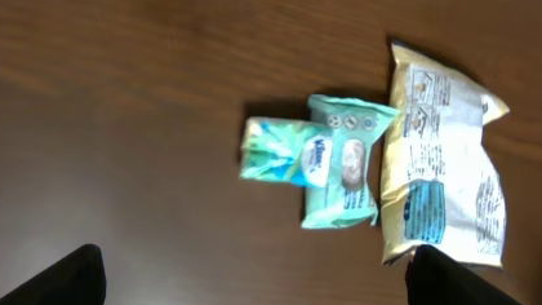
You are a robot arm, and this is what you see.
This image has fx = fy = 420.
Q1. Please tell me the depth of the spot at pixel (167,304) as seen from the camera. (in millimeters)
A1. 367mm

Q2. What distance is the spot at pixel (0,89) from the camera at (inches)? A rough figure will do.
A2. 12in

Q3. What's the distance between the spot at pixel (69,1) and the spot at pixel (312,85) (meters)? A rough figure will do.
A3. 0.22m

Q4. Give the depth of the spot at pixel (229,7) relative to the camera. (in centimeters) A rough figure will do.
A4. 35cm

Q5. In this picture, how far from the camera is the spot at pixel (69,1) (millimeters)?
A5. 313mm

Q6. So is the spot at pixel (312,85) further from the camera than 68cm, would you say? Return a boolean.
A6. false

